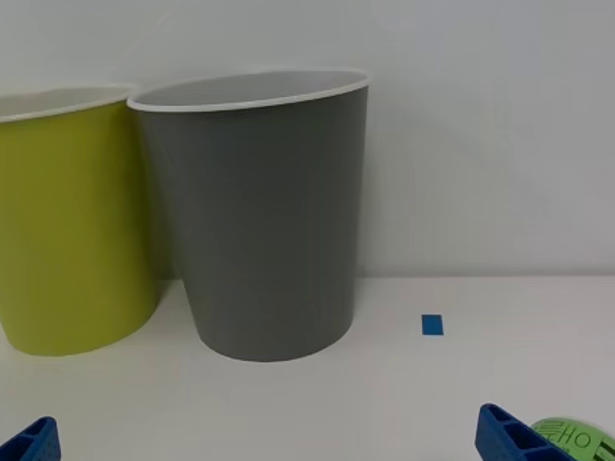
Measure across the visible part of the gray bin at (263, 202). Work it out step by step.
True size ≈ 28.5 cm
Opposite edges: (247, 74), (279, 358)
Apparent size = √((279 - 247)² + (358 - 74)²) = 286 px
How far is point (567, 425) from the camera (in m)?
0.316
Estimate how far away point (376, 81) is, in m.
0.568
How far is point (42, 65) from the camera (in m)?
0.616
